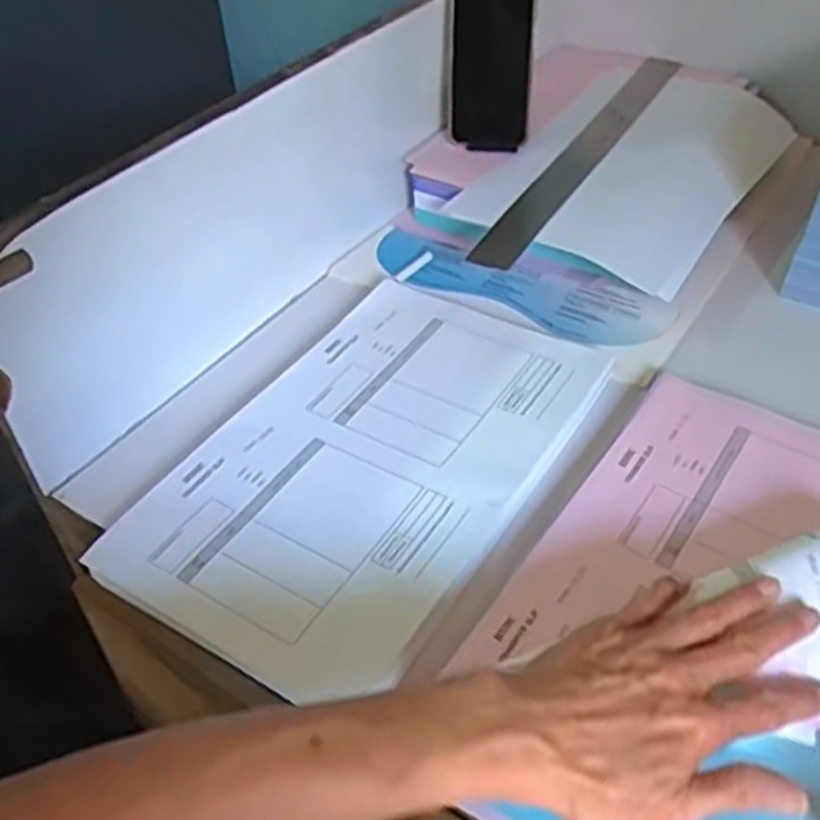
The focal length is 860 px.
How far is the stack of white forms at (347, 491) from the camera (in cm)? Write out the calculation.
Opposite edges: (469, 308), (219, 656)
True size ≈ 30.7 cm
Size in the image = √((469 - 219)² + (656 - 308)²) = 428 px
Depth = focal length · true size / size in the image = 860 · 30.7 / 428 = 61.7 cm
